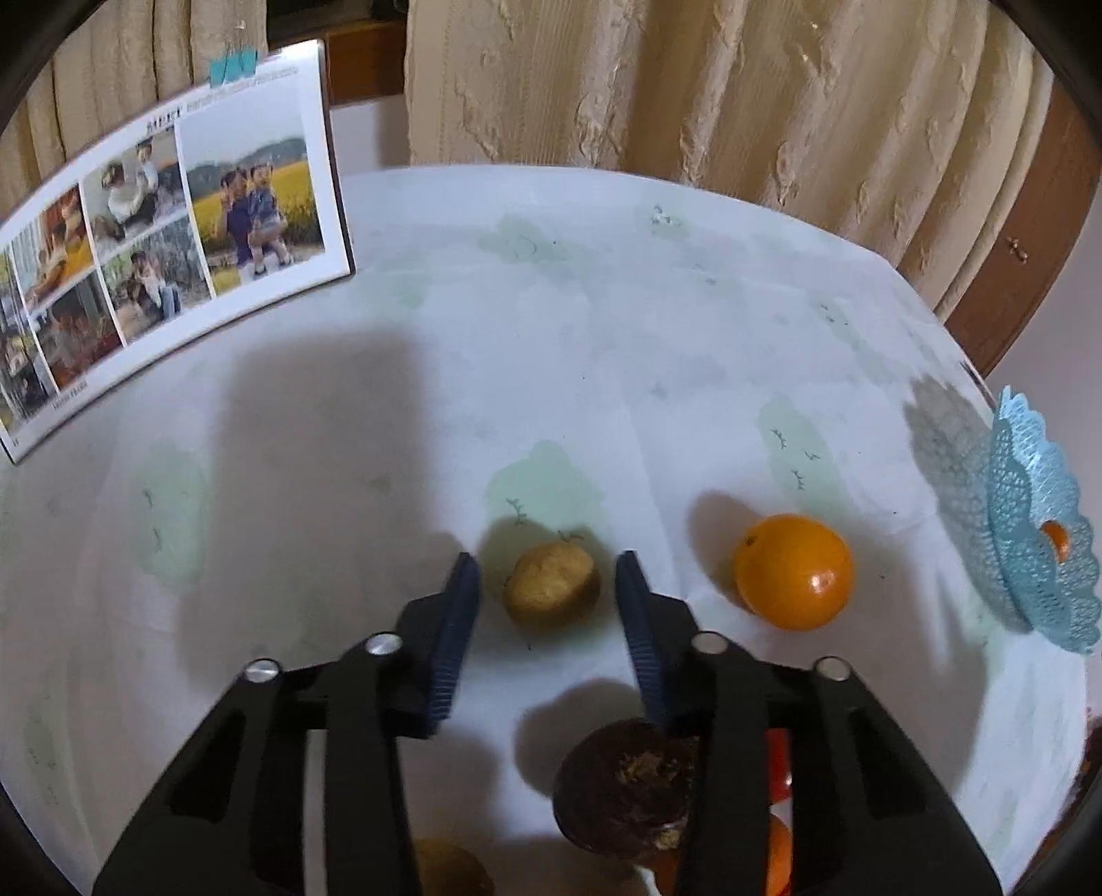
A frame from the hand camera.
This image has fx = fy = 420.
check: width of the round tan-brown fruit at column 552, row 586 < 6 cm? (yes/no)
yes

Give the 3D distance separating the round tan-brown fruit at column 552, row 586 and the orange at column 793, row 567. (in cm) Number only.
7

